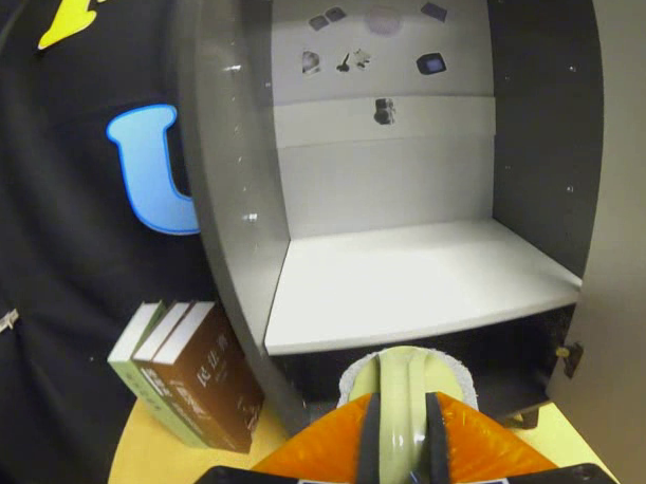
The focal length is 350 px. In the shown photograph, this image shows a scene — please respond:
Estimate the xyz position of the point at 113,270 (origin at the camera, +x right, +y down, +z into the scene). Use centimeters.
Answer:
(-50.1, 7.3, 68.4)

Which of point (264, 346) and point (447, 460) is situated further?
point (264, 346)

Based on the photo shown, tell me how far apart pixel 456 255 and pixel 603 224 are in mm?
211

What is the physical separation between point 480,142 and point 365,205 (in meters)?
0.237

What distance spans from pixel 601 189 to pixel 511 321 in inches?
12.82

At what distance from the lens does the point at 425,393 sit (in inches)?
5.05

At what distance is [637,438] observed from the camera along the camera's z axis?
0.541 feet

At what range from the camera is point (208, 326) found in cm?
50.1

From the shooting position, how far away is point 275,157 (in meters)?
0.506

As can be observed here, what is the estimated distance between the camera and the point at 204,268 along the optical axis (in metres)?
0.720

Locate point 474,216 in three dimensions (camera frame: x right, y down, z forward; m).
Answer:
(0.272, -0.054, 0.566)

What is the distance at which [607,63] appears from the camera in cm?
19.0

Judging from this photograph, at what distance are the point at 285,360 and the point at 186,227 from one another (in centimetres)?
42.9

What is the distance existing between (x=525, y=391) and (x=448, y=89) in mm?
553

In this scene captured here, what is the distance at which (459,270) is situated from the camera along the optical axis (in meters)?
0.389

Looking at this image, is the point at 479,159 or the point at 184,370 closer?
the point at 184,370

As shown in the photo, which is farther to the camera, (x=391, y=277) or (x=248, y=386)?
(x=248, y=386)

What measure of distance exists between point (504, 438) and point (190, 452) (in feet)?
2.061

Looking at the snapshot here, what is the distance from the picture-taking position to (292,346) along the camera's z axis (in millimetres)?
306

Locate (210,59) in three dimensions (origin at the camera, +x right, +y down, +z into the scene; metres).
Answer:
(-0.099, -0.161, 0.225)

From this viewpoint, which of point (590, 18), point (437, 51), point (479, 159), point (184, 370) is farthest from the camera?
point (479, 159)

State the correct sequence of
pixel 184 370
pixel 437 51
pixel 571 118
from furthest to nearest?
1. pixel 437 51
2. pixel 184 370
3. pixel 571 118

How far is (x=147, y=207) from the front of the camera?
0.652m
